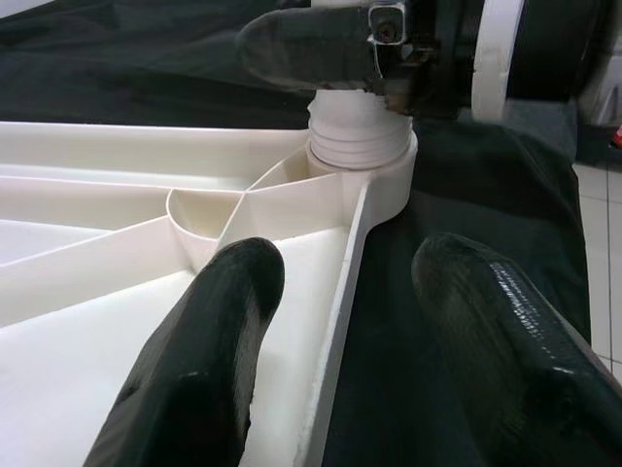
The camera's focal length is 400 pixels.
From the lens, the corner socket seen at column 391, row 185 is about 18.6 cm away.
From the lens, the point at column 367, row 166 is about 17.9 cm away.
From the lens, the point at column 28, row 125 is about 22.1 cm away.
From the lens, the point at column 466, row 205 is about 20.0 cm away.
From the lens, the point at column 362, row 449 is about 12.4 cm away.
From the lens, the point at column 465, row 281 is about 7.5 cm away.
